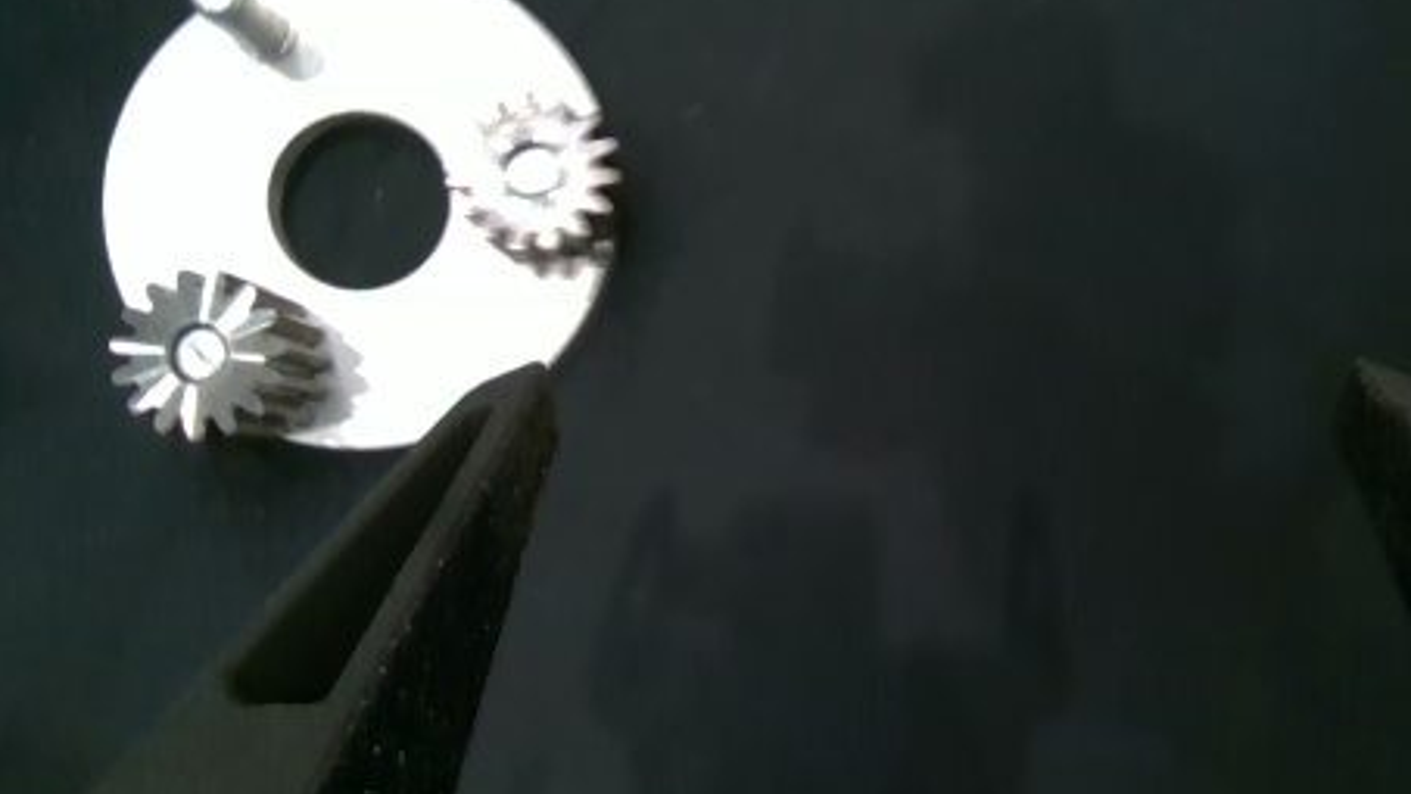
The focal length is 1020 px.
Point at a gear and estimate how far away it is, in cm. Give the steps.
Position in the image: (225, 350)
Opposite edges: (212, 275), (227, 434)
Apparent size = √((227 - 212)² + (434 - 275)²) = 160 px
Physical size ≈ 4.0 cm
Distance = focal length · physical size / apparent size = 1020 · 4.0 / 160 = 25.5 cm
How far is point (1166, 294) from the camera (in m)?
0.298
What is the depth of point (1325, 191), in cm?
30.3
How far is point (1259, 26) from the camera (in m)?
0.305
